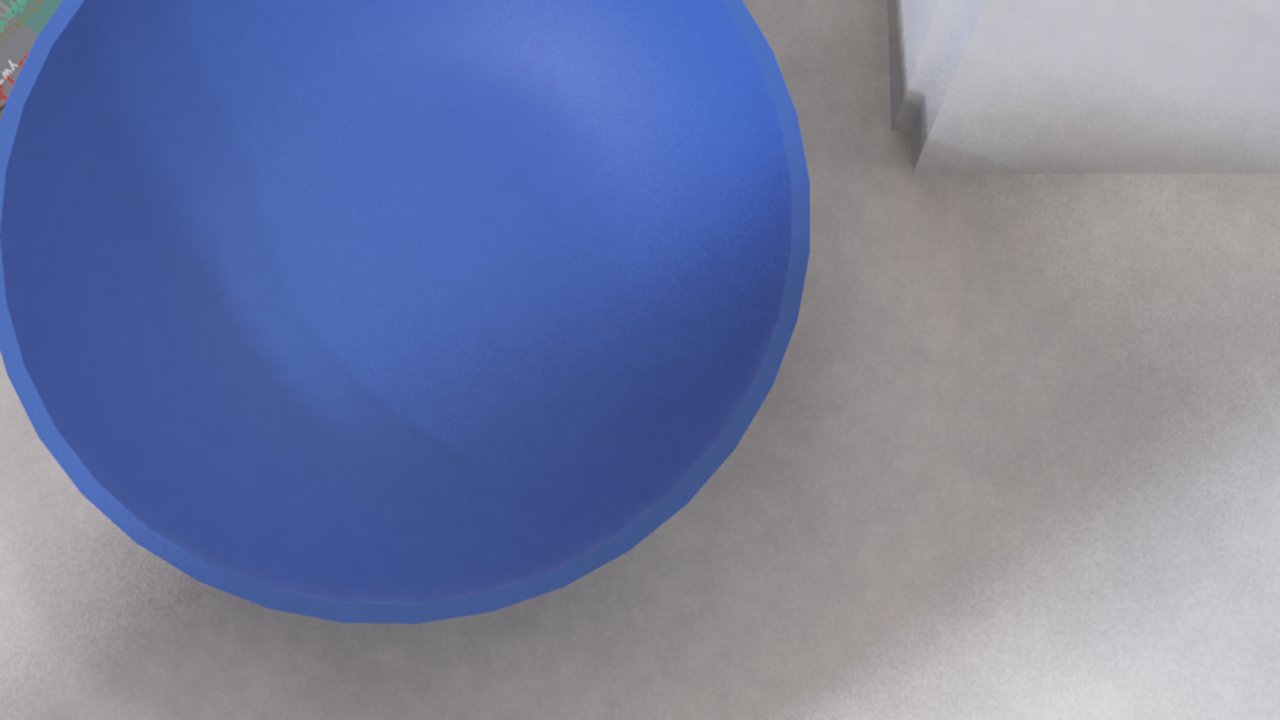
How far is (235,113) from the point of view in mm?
368

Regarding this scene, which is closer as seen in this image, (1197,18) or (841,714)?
(1197,18)

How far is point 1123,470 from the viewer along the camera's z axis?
0.363 metres

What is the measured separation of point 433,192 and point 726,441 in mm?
81

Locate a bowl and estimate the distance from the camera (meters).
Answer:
[397,282], 0.365 meters

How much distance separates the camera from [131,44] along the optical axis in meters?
0.353

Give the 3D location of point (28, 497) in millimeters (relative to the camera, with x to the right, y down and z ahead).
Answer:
(-107, 24, 361)

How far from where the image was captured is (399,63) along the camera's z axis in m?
0.373

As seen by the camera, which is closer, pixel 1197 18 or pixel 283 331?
pixel 1197 18

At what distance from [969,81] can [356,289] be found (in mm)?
114

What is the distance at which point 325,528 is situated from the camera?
1.135ft

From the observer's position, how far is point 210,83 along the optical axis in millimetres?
365

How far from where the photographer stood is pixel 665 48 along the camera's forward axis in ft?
1.175

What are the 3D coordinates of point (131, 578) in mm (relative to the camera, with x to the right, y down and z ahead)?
(-88, 38, 357)

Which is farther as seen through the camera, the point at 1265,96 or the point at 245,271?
the point at 245,271

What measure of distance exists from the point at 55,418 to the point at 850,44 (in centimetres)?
15.7

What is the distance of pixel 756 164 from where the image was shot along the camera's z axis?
34.7 centimetres

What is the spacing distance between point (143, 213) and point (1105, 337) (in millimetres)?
171
